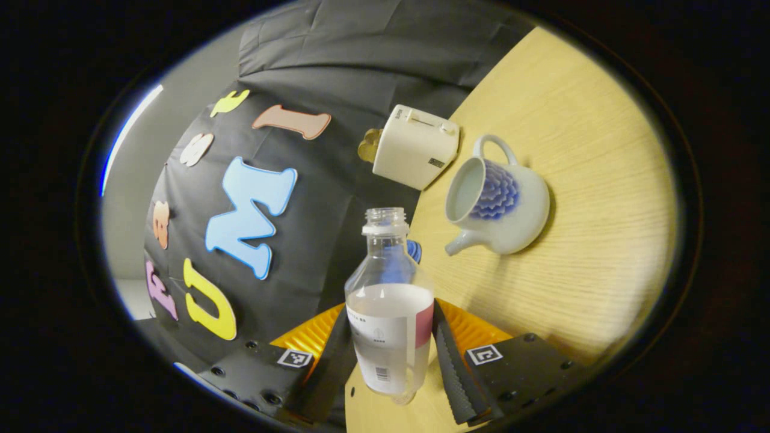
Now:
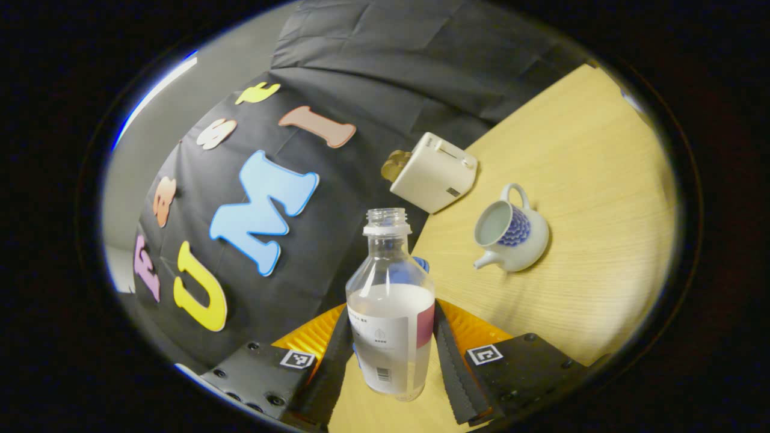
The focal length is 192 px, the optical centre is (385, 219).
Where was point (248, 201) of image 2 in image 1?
[234, 208]
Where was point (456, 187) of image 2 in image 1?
[439, 157]
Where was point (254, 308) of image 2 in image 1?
[259, 313]
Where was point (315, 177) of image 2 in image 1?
[293, 172]
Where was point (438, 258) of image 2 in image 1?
[431, 240]
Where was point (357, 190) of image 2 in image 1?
[339, 179]
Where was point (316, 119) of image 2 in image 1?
[289, 116]
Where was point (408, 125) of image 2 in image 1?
[385, 105]
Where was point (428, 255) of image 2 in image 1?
[421, 236]
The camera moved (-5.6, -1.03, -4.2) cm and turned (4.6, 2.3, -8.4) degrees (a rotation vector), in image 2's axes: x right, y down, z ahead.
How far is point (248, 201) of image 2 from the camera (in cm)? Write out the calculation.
Same point in image 1: (234, 208)
Lens distortion: too large to triangulate
Estimated depth ≈ 53.3 cm
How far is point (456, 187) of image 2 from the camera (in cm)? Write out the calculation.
Same point in image 1: (439, 157)
Lens distortion: too large to triangulate
Estimated depth ≈ 43.6 cm
